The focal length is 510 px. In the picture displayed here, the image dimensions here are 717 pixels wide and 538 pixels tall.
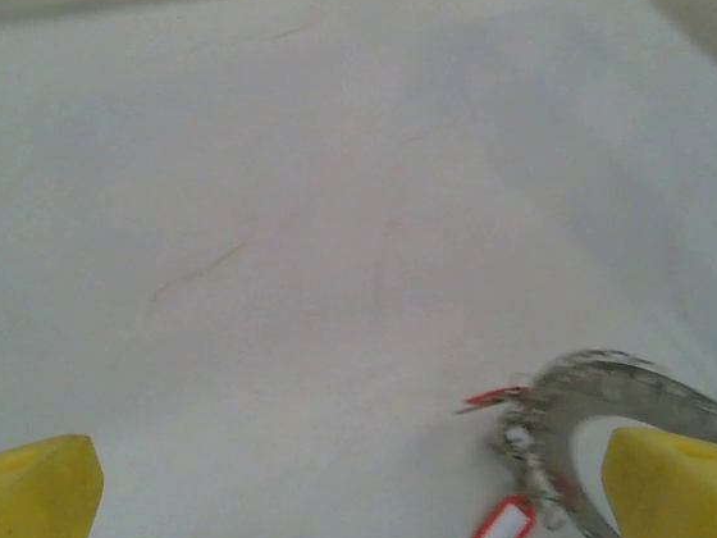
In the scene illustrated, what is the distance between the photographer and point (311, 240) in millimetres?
392

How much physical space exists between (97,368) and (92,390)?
0.046 ft

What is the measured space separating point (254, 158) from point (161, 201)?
0.277 feet

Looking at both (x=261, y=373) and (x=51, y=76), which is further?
(x=51, y=76)

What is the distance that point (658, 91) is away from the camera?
0.584 metres

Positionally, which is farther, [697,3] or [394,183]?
[697,3]

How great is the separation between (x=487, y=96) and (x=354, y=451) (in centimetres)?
37.6

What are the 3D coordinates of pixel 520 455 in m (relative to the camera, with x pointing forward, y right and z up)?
(0.339, 0.108, -0.125)

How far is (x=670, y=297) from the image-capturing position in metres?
0.441

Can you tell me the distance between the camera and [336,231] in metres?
0.401

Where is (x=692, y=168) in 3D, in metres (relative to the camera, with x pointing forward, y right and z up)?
(0.531, 0.347, 0.105)

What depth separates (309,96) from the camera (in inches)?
18.32

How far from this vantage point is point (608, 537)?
30.5 cm

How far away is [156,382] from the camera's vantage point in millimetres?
318

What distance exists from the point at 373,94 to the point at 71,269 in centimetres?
30.7

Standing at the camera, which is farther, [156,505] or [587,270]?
[587,270]

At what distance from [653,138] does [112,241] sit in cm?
53.8

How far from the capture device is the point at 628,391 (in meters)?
0.238

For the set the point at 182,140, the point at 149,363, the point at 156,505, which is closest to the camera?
the point at 156,505

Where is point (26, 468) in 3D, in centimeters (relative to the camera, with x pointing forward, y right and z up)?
(7.6, -5.2, -3.1)

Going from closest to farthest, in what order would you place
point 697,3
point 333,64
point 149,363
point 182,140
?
point 149,363, point 182,140, point 333,64, point 697,3

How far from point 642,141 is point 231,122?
421 millimetres

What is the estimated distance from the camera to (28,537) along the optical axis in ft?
0.242
